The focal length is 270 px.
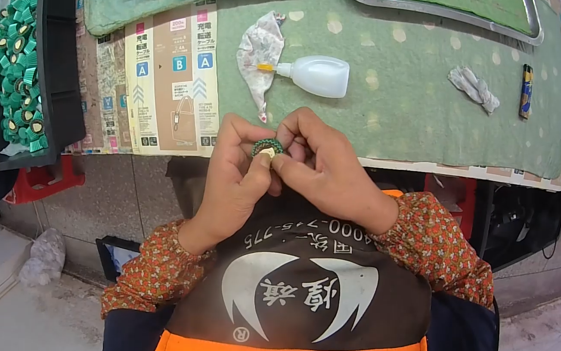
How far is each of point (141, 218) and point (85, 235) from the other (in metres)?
0.58

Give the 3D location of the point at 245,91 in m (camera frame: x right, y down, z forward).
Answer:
(-0.040, -0.101, 0.309)

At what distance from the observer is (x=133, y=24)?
28.9 cm

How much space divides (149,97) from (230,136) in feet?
0.52

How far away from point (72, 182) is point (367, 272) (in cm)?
153.5

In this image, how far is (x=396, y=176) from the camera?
0.69m

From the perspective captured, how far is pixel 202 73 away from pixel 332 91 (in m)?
0.16

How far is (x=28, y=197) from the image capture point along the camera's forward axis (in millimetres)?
826

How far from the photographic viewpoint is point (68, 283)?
1305mm

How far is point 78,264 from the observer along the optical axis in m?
1.47

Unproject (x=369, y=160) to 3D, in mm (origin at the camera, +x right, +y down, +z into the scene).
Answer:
(112, -19, 321)

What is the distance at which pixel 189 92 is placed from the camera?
31.4 centimetres

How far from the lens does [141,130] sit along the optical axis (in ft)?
1.10

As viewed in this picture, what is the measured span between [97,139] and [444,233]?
20.44 inches

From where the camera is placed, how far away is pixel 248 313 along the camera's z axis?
223 millimetres

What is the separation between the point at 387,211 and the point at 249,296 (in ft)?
0.53

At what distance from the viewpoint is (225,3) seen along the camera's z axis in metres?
0.28

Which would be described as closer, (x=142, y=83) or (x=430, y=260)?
(x=430, y=260)

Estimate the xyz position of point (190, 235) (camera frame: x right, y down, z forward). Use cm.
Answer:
(-9.9, 6.6, 27.7)

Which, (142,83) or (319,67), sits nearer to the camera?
(319,67)
